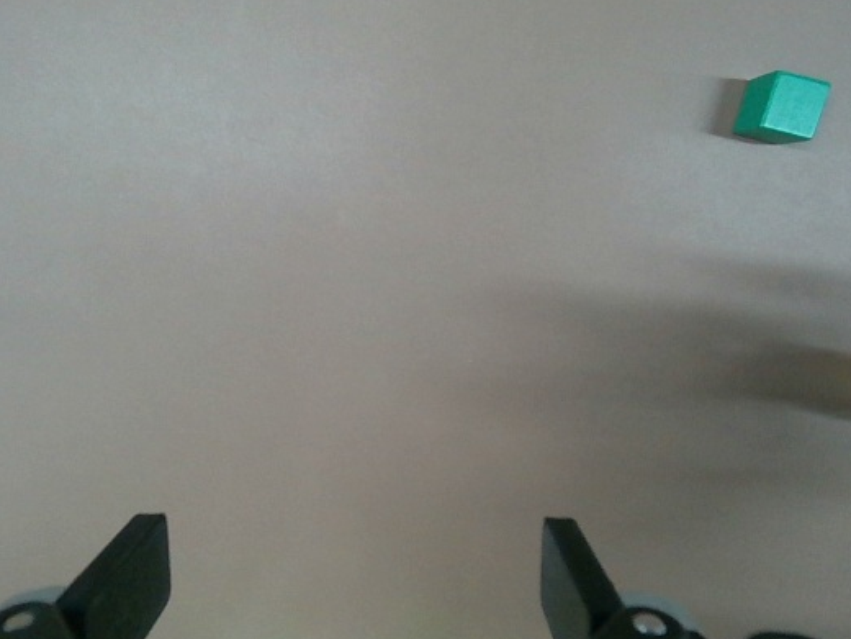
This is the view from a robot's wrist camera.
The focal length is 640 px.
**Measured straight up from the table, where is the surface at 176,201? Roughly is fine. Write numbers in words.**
zero centimetres

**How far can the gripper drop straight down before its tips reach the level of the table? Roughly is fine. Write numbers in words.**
forty-eight centimetres

